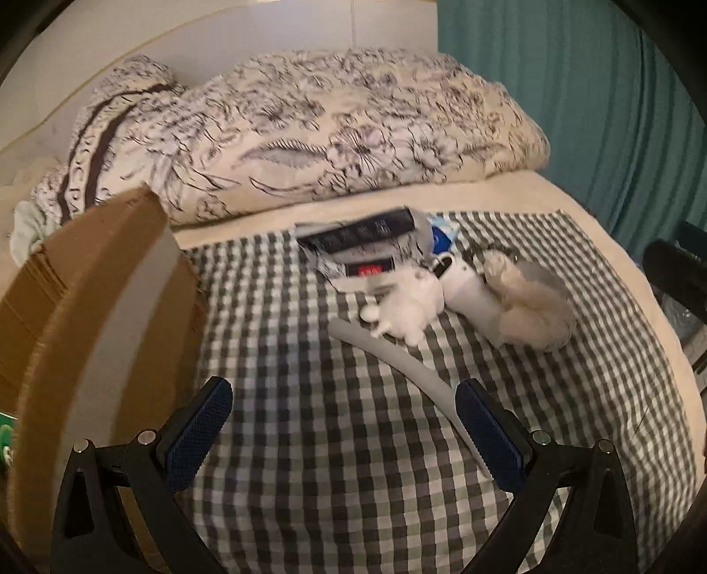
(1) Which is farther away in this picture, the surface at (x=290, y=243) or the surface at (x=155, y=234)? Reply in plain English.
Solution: The surface at (x=290, y=243) is further away.
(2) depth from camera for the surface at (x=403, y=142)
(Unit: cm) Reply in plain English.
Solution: It's 35.7 centimeters away.
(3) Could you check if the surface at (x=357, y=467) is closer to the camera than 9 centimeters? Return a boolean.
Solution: false
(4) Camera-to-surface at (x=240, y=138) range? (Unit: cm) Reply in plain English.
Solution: Roughly 31.9 centimeters from the viewpoint.
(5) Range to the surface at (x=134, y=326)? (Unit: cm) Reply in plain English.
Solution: 13.2 centimeters or so.
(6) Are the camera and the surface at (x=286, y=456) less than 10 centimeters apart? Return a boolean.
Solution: false
